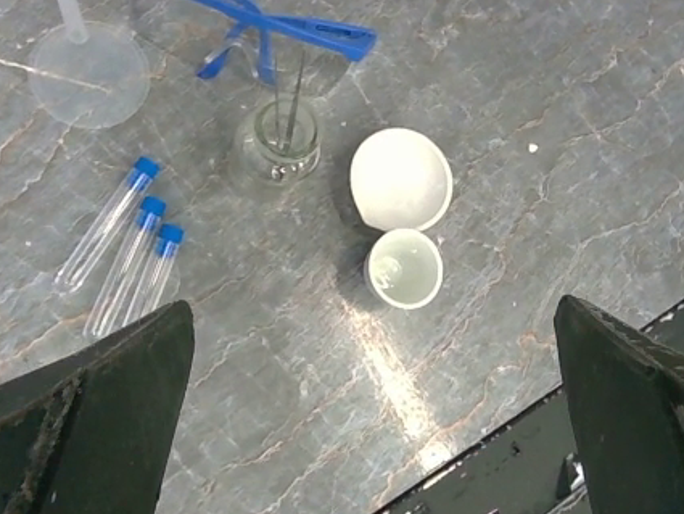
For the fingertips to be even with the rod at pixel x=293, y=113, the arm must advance 16.2 centimetres.
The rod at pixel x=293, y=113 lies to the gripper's left.
